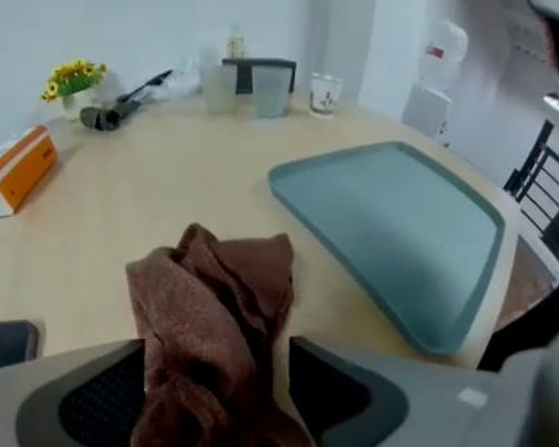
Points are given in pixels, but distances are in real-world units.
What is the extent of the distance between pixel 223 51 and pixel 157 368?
1.002 metres

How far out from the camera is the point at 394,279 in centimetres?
18.1

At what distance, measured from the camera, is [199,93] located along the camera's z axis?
22.68 inches

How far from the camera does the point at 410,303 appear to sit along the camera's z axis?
0.546 feet

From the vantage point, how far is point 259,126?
38.9 cm

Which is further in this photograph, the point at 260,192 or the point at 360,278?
the point at 260,192

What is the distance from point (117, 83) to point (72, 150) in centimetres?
47.4

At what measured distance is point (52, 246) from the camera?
0.430 ft

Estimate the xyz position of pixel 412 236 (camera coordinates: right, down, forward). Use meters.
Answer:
(0.147, 0.012, 0.228)

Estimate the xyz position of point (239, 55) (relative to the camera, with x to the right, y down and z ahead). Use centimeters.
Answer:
(-11.2, -62.7, 67.7)

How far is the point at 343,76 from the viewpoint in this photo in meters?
0.999

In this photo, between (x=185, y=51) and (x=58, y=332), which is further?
(x=185, y=51)

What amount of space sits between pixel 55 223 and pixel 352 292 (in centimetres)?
30.5

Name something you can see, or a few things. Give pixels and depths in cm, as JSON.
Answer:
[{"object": "tray", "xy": [401, 234], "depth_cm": 22.6}, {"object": "cloth", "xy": [216, 336], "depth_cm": 8.8}]

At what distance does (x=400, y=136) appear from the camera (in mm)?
494

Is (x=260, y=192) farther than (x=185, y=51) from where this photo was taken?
No

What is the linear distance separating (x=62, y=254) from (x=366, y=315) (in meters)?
0.269

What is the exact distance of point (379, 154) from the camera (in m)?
0.371
